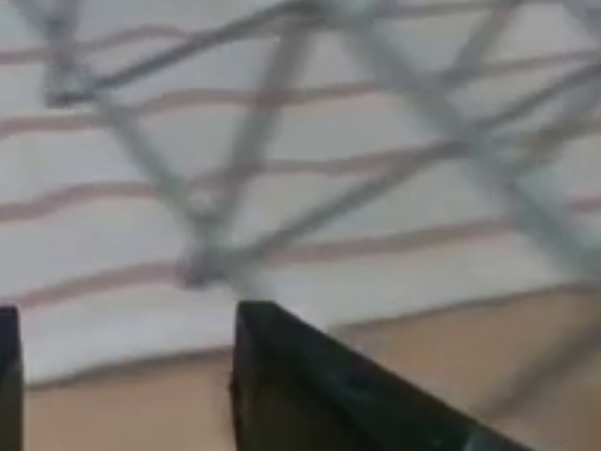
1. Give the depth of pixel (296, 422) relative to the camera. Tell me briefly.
The z-distance from the camera to pixel (296, 422) is 0.087 metres.
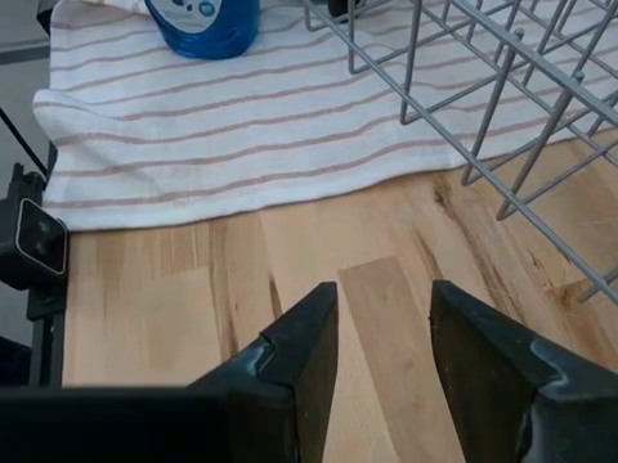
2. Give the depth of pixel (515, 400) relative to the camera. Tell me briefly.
The z-distance from the camera to pixel (515, 400) is 0.061 metres.
